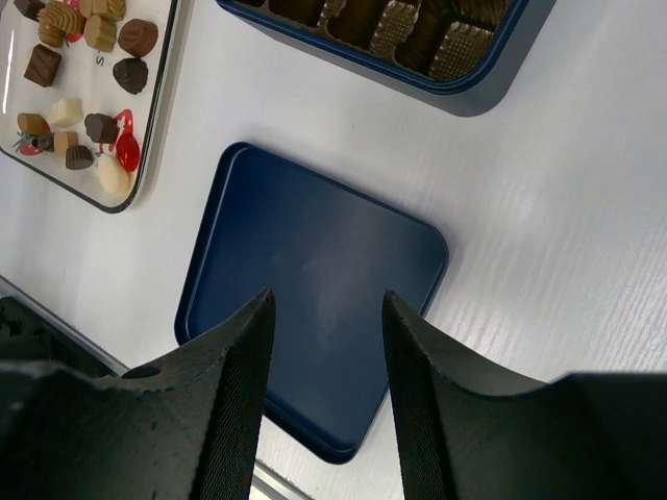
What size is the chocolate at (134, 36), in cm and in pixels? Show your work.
Physical size ≈ 2.8 cm
Edge pixels: (121, 31), (155, 44)
Size in pixels = sqrt((155 - 121)^2 + (44 - 31)^2) = 36 px
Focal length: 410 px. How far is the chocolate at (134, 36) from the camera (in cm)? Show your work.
Depth = focal length * physical size / size in pixels = 410 * 2.8 / 36 = 31.9 cm
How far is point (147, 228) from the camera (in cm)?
37.0
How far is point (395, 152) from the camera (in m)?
0.255
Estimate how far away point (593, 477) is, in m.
0.034
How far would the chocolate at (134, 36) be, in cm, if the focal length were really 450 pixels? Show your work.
Depth = focal length * physical size / size in pixels = 450 * 2.8 / 36 = 35.0 cm
